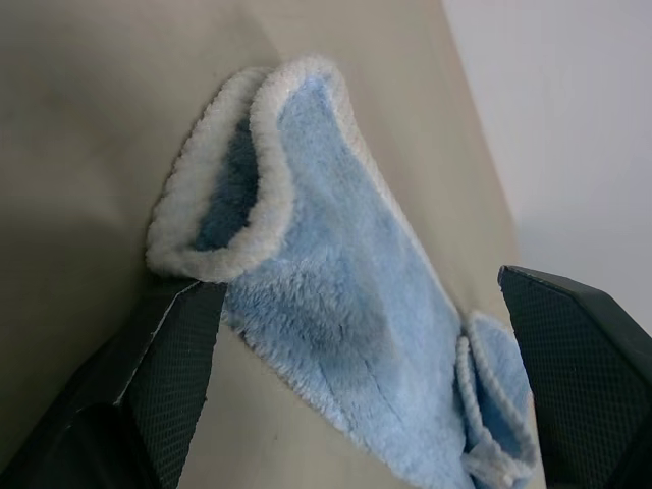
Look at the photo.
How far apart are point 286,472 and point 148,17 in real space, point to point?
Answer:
12.4 cm
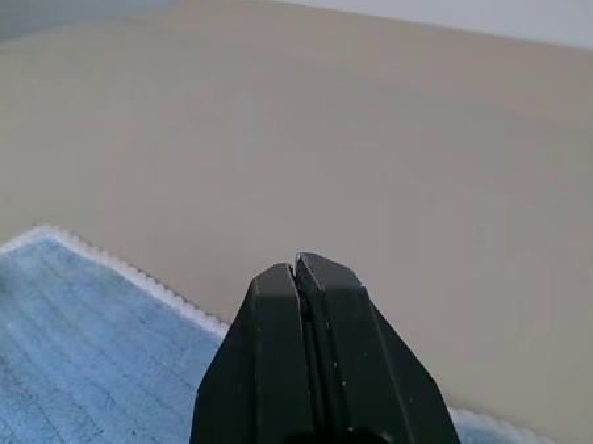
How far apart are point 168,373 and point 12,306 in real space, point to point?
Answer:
9.5 cm
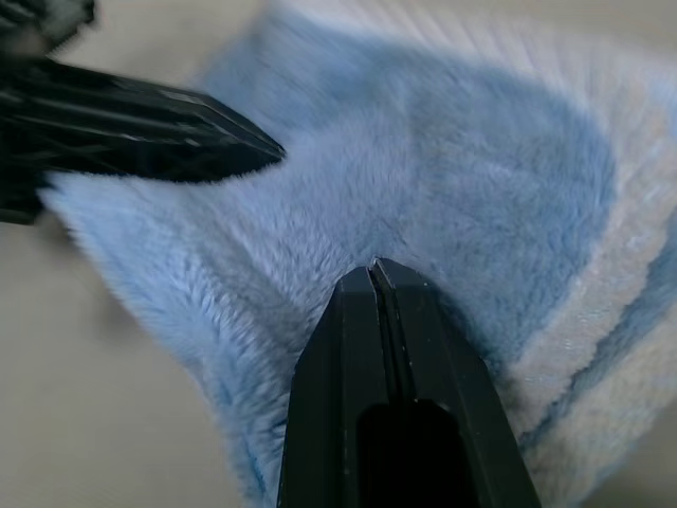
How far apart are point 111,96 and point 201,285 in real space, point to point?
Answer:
5.8 cm
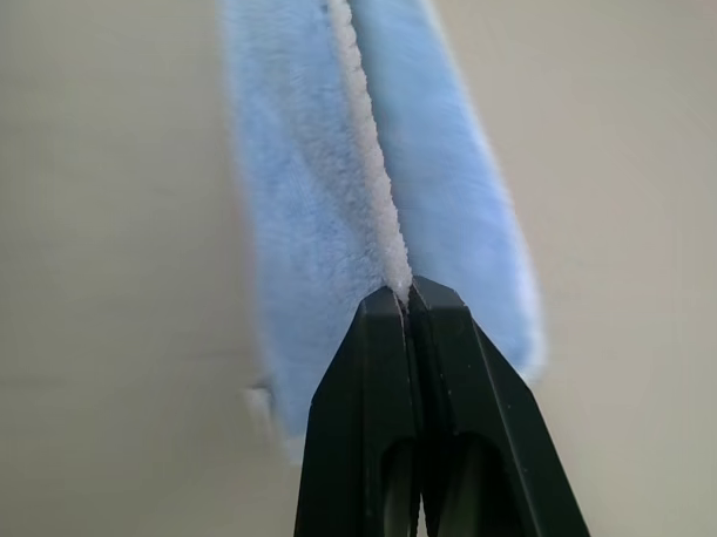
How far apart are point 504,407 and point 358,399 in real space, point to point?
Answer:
2.0 cm
